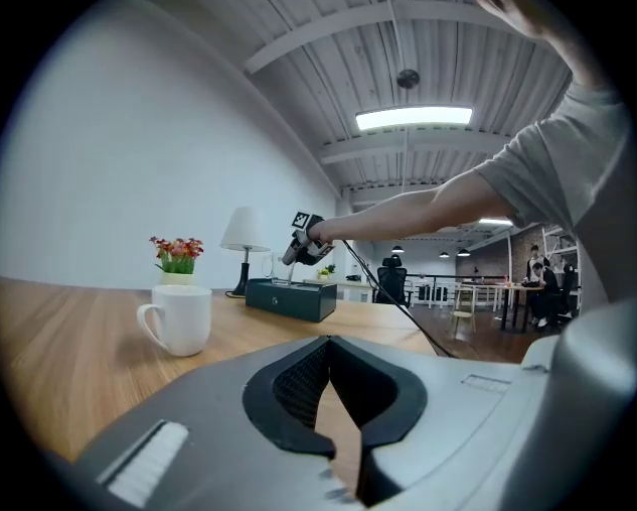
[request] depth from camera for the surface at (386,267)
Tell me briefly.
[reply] The range from the camera to the surface at (386,267) is 2363 millimeters.
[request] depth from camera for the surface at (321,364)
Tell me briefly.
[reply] The range from the camera to the surface at (321,364) is 89 millimeters.
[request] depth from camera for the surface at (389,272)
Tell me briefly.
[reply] The range from the camera to the surface at (389,272) is 2330 millimeters.
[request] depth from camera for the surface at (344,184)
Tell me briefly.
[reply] The range from the camera to the surface at (344,184) is 3282 millimeters.
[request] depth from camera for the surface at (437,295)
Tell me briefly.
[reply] The range from the camera to the surface at (437,295) is 3399 millimeters.
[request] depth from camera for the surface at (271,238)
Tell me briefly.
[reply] The range from the camera to the surface at (271,238) is 1534 millimeters.
